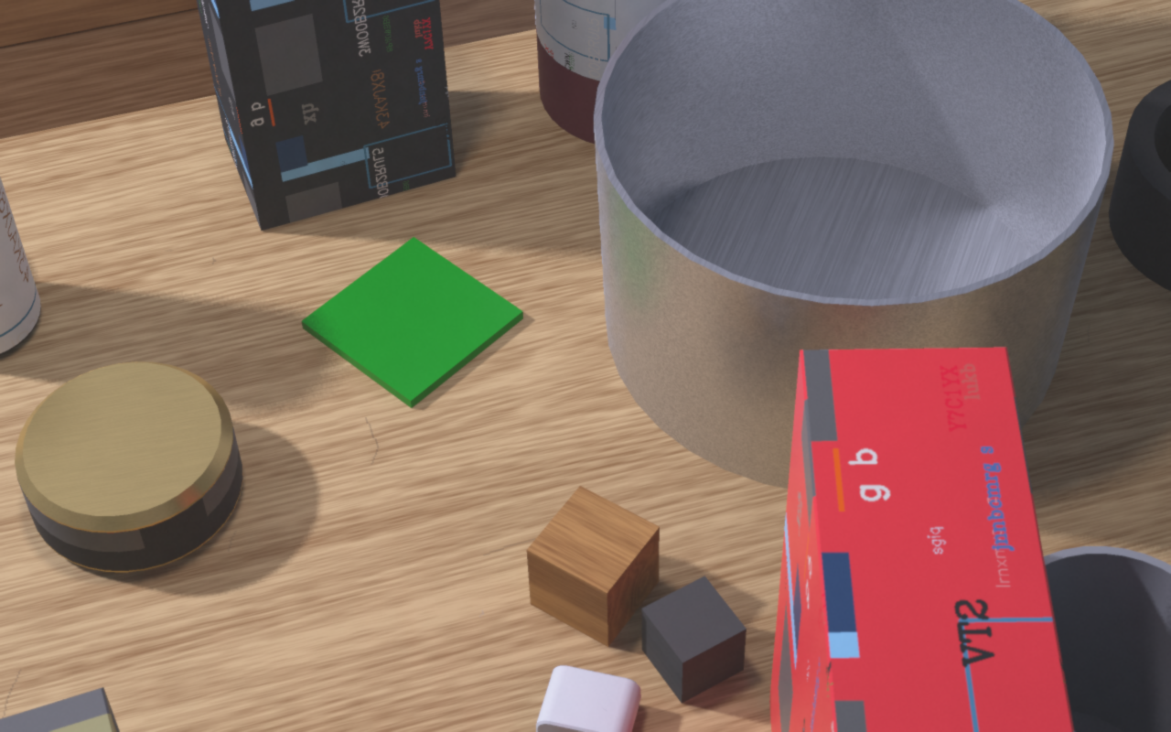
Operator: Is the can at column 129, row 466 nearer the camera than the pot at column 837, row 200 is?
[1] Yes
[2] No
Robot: 1
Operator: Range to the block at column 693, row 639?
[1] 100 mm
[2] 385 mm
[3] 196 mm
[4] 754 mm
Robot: 4
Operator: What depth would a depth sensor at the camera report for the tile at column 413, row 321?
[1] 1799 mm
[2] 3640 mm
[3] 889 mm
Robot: 3
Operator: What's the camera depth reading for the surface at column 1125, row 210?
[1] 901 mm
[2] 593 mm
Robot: 1
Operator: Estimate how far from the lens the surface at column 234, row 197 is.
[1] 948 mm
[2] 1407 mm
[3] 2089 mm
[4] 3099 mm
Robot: 1
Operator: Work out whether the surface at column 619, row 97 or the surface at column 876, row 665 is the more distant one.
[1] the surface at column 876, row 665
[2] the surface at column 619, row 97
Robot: 2
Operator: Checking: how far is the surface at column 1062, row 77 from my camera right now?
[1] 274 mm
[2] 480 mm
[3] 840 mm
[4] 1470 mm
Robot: 3
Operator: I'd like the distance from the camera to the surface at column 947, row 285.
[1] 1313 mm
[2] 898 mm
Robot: 2
